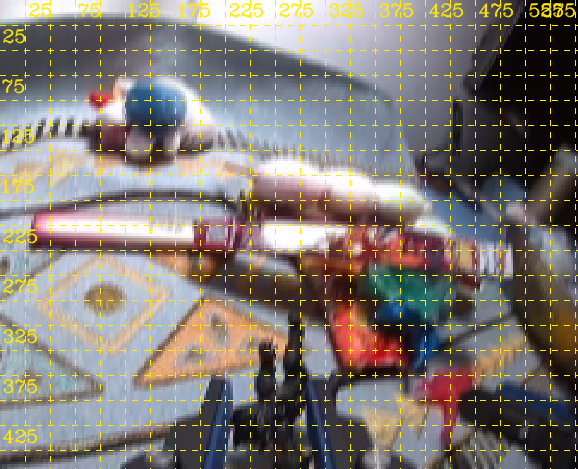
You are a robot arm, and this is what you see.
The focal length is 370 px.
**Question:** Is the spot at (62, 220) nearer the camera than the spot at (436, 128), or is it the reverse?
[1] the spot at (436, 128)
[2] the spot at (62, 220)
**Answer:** [2]

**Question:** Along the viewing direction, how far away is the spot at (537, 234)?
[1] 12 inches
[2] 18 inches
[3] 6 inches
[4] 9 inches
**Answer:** [1]

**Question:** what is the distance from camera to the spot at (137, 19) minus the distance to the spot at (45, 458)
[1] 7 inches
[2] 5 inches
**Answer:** [2]

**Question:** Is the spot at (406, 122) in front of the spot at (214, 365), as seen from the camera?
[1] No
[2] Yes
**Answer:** [1]

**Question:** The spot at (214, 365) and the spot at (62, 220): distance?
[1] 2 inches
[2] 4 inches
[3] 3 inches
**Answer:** [2]

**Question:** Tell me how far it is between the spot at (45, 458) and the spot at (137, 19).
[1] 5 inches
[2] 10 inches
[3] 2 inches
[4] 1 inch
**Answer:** [2]

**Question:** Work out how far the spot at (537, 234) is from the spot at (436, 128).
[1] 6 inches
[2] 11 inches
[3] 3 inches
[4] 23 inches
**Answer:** [2]

